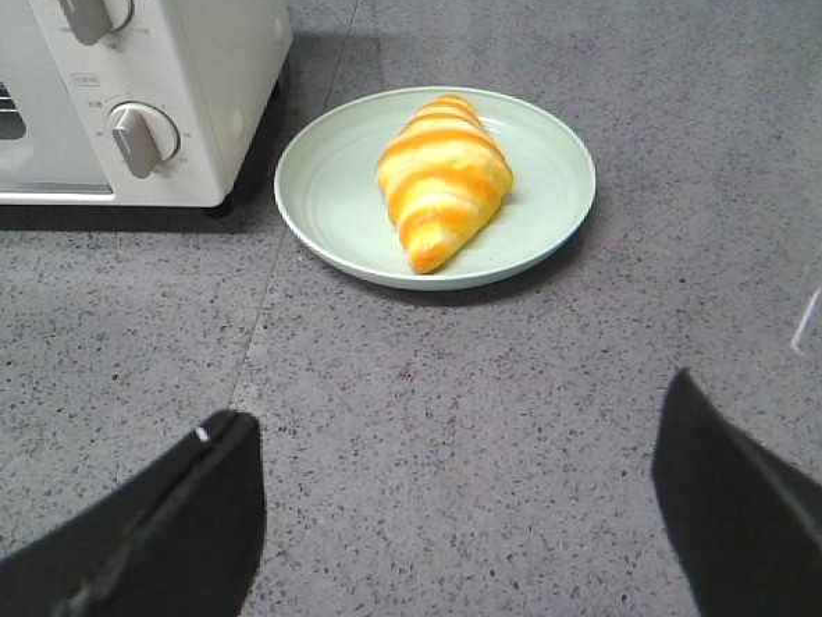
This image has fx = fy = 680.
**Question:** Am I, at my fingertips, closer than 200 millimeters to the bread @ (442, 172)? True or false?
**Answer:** False

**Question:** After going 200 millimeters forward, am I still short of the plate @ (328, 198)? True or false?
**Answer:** True

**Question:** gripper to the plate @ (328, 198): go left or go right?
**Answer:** From what I can see, left.

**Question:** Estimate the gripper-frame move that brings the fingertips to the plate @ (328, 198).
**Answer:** The gripper should go 77 millimeters left, 42 millimeters down and 328 millimeters forward.

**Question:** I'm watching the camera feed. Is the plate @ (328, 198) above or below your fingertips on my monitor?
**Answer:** In the image, the plate @ (328, 198) is above the fingertips.

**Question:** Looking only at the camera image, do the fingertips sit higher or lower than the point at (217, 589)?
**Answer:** In the camera image, the fingertips appear higher than the point at (217, 589).

